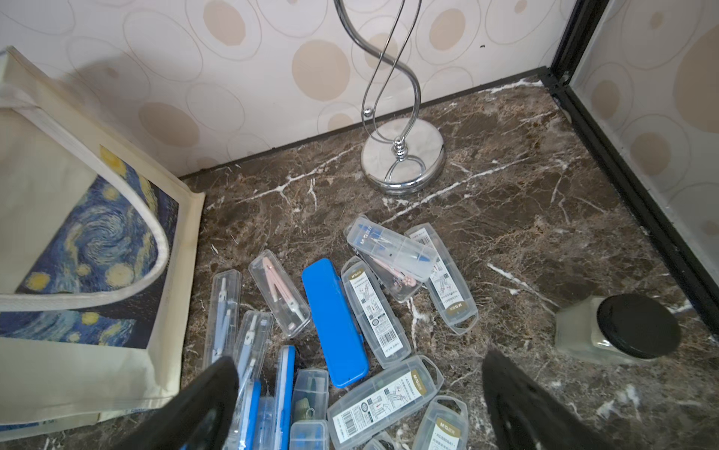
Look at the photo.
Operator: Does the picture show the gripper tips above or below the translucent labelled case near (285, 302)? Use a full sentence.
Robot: The gripper tips appear below the translucent labelled case near (285, 302) in the picture.
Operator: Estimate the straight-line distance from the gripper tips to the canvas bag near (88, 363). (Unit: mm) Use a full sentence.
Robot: The separation between the fingertips and the canvas bag measures 364 millimeters.
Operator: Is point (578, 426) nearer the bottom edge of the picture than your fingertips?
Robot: Yes.
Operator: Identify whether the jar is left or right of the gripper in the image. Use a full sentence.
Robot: The jar lies to the gripper's right.
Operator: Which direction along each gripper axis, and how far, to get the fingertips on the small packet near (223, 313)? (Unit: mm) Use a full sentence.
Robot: Measured from the fingertips in the gripper's own frame, the small packet near (223, 313) lies 214 millimeters left, 206 millimeters down and 230 millimeters forward.
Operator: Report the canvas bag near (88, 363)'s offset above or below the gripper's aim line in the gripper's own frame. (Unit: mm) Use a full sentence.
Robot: The up/down offset of the canvas bag near (88, 363) from the tool axis, in the tool frame, is 166 millimeters down.
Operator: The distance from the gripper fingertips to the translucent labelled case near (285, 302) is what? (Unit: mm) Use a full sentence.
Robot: The gap between the jaw tips and the translucent labelled case near (285, 302) is about 306 millimeters.
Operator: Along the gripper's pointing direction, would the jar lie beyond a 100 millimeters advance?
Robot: No.
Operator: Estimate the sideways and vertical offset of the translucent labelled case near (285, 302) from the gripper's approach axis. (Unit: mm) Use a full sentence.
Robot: The sideways and vertical offset from the gripper's axis to the translucent labelled case near (285, 302) is 110 millimeters left and 178 millimeters down.
